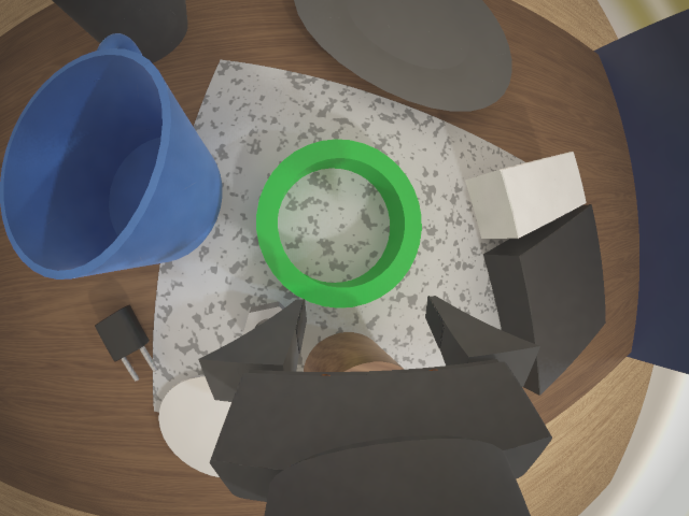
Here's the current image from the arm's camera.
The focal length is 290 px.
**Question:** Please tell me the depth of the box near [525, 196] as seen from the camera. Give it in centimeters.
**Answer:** Roughly 17.6 cm from the viewpoint.

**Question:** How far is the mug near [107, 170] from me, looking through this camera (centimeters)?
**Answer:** 13.5 cm.

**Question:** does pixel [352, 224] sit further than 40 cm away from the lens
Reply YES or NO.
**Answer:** NO

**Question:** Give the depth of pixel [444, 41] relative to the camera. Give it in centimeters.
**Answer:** About 20.0 cm.

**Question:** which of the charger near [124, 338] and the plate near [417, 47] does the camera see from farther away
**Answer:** Probably the plate.

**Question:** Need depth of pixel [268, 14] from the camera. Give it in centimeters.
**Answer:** Its depth is about 16.8 cm.

